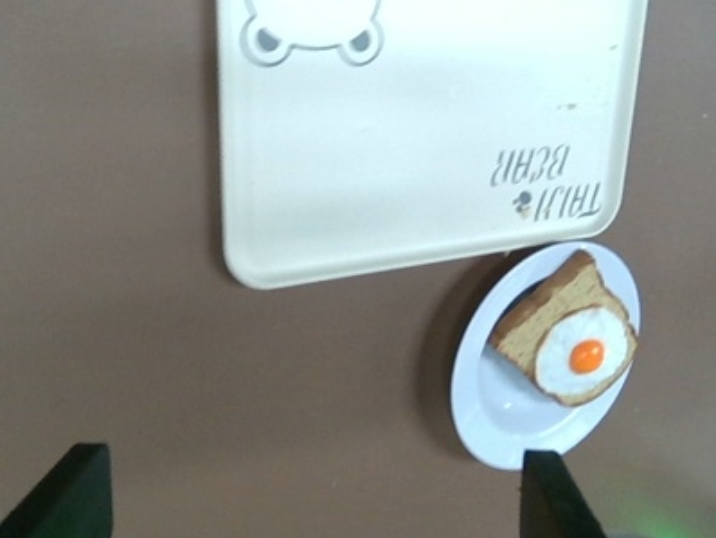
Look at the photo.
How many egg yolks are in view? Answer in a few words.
Just one.
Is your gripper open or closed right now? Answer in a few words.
It is open.
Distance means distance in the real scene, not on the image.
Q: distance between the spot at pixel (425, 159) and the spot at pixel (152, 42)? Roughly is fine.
around 9 inches
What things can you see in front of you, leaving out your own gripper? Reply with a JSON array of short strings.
["white tray", "round plate", "slice of bread", "fried egg", "brown surface"]
